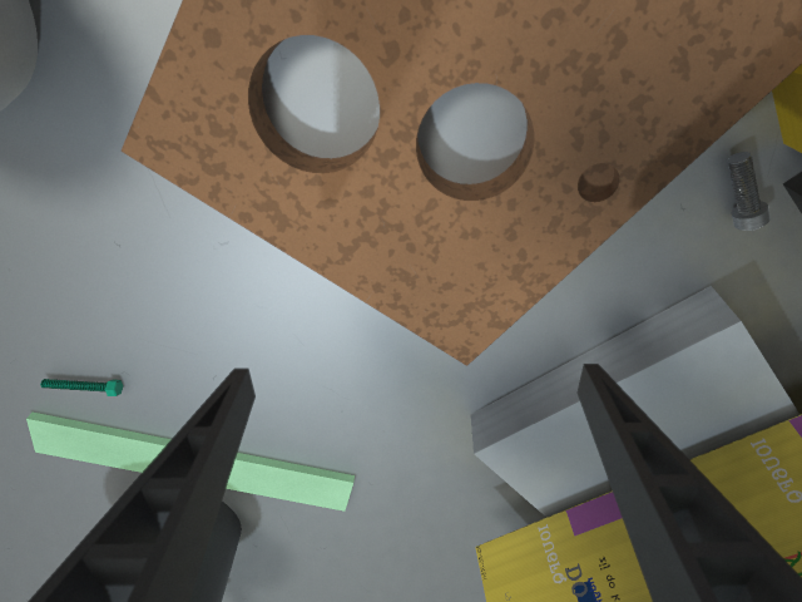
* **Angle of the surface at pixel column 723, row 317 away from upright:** 0 degrees
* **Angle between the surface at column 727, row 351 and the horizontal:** 0 degrees
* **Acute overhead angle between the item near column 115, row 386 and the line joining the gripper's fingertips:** 3 degrees
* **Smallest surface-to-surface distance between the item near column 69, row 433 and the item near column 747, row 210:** 185 millimetres
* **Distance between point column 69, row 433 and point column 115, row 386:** 45 millimetres
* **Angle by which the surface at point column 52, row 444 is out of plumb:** 90 degrees
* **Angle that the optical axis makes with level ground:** 56 degrees
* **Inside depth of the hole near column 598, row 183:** 5 millimetres
